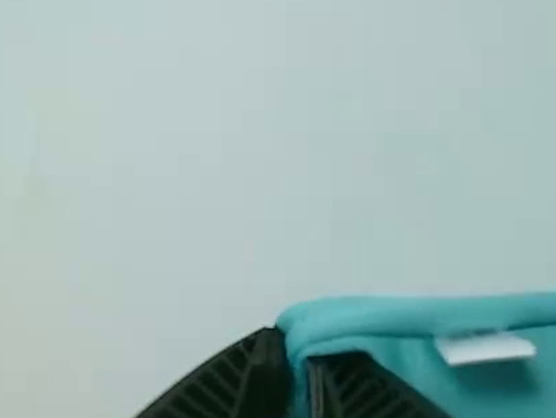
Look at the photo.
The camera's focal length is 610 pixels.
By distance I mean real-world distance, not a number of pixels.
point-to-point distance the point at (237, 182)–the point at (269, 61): 69 mm.
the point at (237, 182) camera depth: 348 mm.
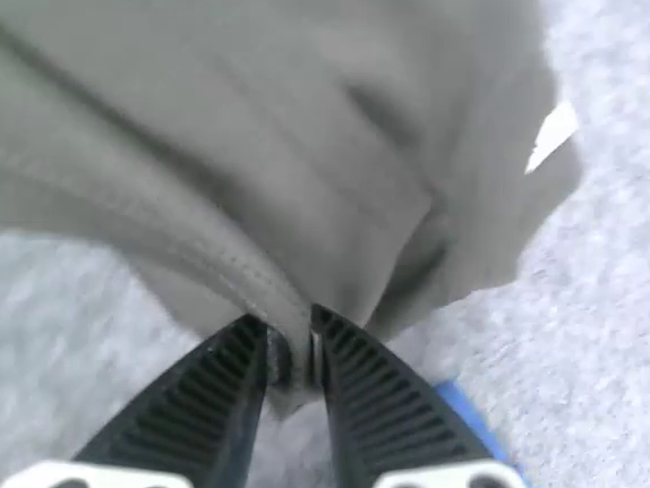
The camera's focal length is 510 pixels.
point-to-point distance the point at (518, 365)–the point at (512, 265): 52 mm.
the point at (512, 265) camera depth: 204 mm.
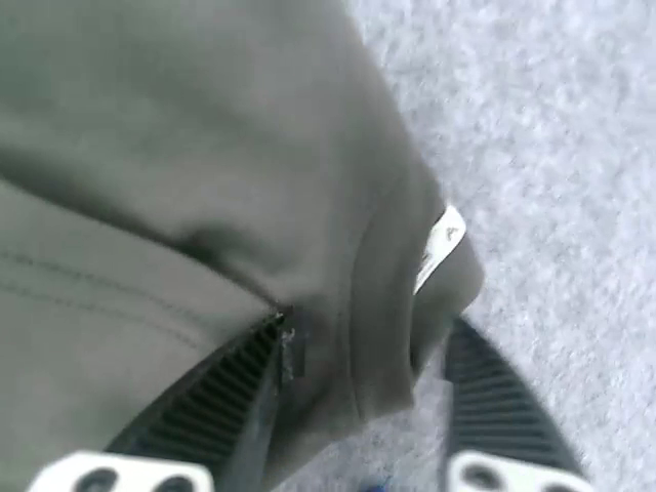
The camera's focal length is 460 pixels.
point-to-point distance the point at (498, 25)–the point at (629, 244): 124 mm.
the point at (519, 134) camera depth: 172 mm.
